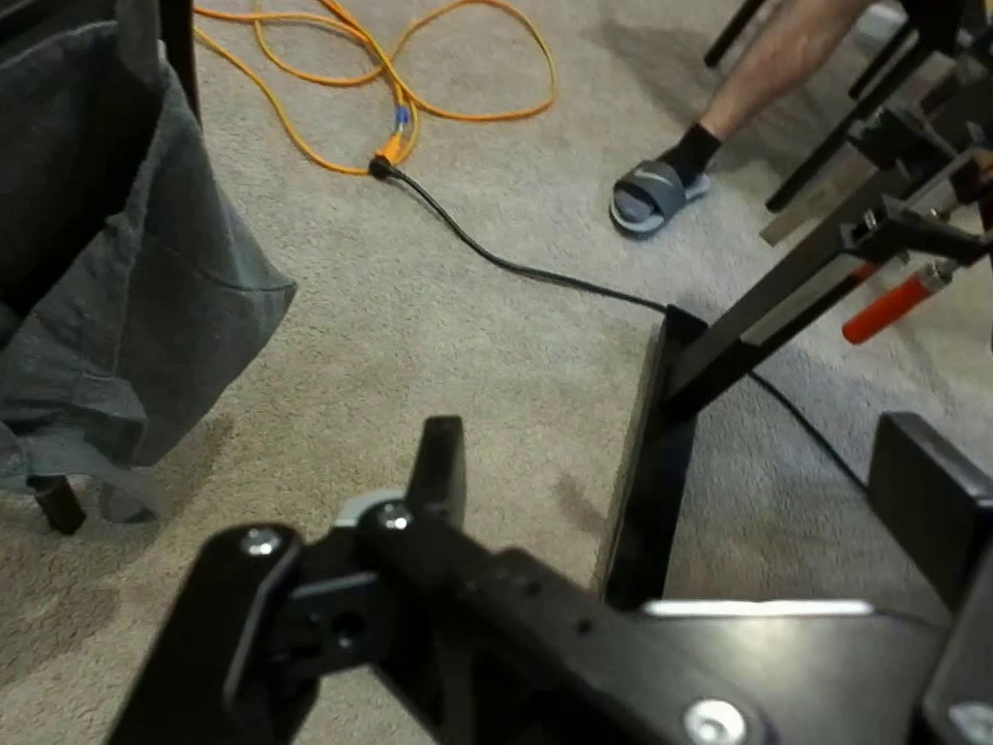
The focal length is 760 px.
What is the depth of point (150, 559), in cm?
87.1
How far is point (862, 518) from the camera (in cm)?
126.8
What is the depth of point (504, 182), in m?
1.338
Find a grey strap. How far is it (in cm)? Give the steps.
Location: (653, 182)
Edge pixels: (632, 170), (684, 201)
Size in the image = √((684 − 632)² + (201 − 170)²) = 61 px
Physical size ≈ 11.3 cm
Distance = focal length × physical size ÷ size in the image = 760 × 11.3 ÷ 61 = 140.8 cm
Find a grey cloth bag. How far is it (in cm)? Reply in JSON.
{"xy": [78, 296], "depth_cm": 43.0}
